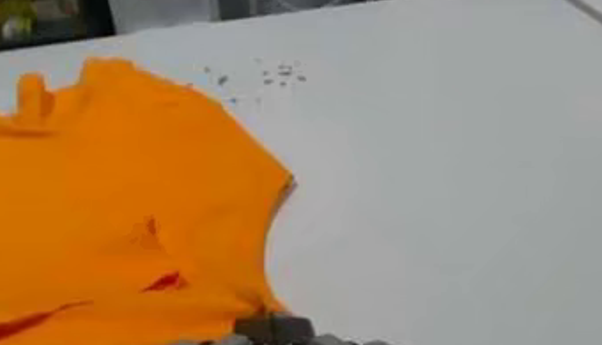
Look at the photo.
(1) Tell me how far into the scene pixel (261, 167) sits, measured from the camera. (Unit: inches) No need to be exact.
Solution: 15 in.
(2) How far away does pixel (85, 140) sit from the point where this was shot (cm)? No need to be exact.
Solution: 43 cm.
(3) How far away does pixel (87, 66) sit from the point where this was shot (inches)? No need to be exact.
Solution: 20 in.
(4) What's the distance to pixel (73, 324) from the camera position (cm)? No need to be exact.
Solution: 25 cm.
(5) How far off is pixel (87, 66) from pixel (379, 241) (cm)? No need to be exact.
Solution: 33 cm.
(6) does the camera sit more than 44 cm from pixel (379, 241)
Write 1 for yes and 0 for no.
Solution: 0
